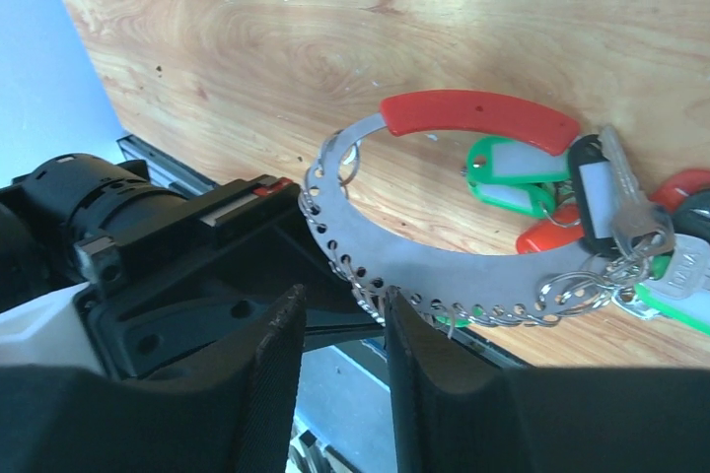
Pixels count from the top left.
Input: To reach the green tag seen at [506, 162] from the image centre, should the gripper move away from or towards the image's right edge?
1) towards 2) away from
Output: 1) towards
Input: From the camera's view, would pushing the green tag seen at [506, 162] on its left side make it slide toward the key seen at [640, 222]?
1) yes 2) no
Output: 1) yes
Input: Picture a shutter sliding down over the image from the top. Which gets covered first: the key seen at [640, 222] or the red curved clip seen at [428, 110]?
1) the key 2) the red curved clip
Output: 2) the red curved clip
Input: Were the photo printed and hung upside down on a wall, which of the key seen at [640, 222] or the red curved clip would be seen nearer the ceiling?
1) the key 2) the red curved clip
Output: 1) the key
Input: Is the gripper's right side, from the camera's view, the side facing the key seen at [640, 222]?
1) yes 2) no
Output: 1) yes
